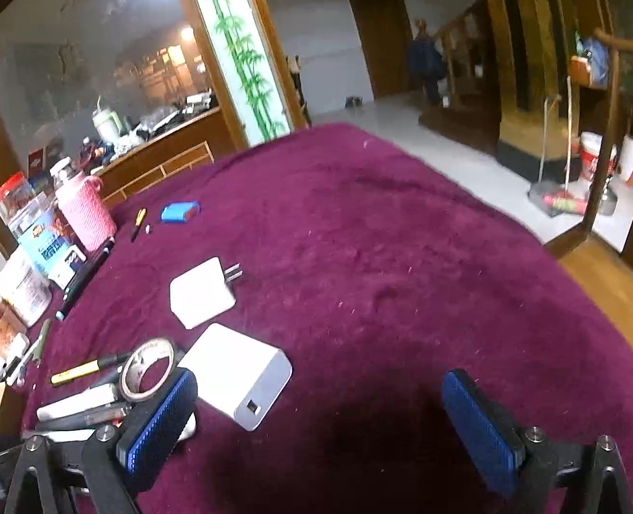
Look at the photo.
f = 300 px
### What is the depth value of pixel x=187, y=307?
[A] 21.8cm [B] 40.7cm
A

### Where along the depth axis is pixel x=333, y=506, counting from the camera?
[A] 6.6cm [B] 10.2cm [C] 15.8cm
B

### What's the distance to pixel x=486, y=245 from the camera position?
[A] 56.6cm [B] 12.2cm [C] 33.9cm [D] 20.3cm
D

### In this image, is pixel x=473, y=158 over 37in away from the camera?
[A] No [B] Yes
B

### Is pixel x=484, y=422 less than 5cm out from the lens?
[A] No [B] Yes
A

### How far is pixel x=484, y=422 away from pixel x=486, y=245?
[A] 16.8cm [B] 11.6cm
A

